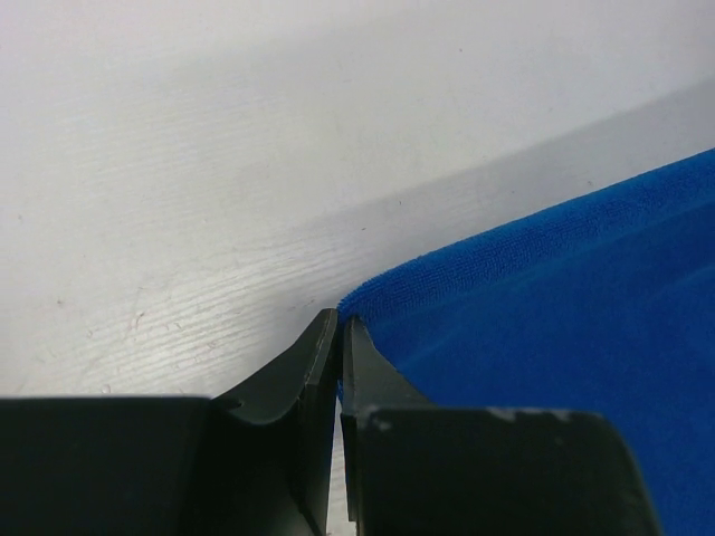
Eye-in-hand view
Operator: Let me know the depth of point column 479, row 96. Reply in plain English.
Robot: Roughly 0.274 m.
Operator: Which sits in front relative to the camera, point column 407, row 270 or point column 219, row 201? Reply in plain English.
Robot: Closer: point column 407, row 270
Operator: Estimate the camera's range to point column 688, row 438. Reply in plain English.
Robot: It's 0.252 m away.
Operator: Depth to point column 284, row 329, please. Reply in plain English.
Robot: It's roughly 0.238 m from the lens.
